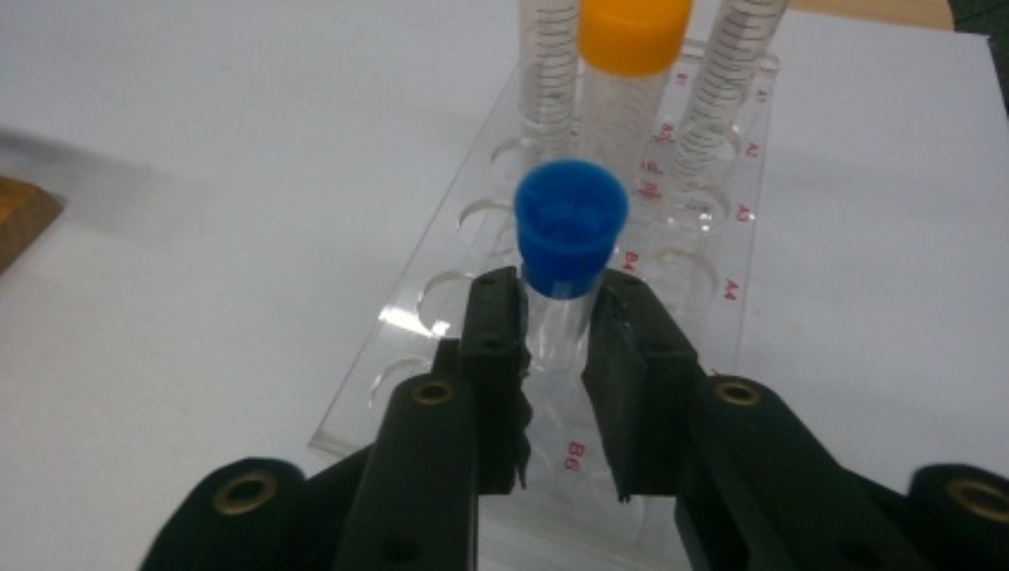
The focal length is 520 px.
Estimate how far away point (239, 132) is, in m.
0.256
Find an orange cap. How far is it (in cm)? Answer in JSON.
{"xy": [631, 29], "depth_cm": 9.3}
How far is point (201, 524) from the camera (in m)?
0.053
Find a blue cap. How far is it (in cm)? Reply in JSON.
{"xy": [569, 196], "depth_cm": 7.0}
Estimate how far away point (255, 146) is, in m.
0.251
